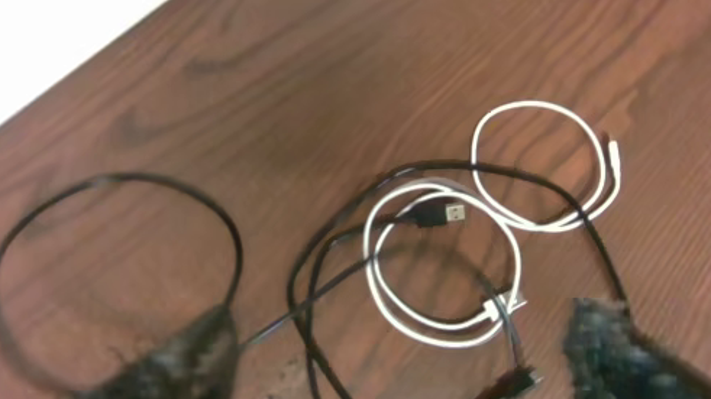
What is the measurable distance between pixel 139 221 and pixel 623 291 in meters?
0.345

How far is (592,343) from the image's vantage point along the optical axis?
0.247 ft

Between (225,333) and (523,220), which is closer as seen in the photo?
(225,333)

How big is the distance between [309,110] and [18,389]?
0.274 m

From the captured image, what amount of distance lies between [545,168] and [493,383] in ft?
0.504

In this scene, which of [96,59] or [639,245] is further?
[96,59]

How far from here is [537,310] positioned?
0.305 meters

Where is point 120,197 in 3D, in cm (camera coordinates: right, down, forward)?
(-17.5, -0.2, 36.7)

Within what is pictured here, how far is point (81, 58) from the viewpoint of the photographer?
0.406 metres

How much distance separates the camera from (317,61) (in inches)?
15.05

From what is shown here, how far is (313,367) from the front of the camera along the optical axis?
0.313m

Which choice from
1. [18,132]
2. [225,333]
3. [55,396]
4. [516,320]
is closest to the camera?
[225,333]

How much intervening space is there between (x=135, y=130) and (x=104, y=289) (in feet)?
0.405

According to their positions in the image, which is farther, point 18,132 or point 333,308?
point 18,132

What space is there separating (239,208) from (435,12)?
0.735 feet

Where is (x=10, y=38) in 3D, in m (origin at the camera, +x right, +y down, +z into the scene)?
(-0.252, -0.119, 0.361)

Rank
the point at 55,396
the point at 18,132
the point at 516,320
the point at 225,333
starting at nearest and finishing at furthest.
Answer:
the point at 225,333, the point at 516,320, the point at 55,396, the point at 18,132

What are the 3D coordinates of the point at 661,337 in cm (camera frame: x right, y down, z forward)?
(19.8, 9.0, 28.9)

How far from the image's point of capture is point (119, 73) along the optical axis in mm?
402

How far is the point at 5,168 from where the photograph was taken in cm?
38.7

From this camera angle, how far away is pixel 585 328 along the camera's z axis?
0.079 m

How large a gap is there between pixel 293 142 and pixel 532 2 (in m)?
0.229

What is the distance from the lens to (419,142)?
350 millimetres
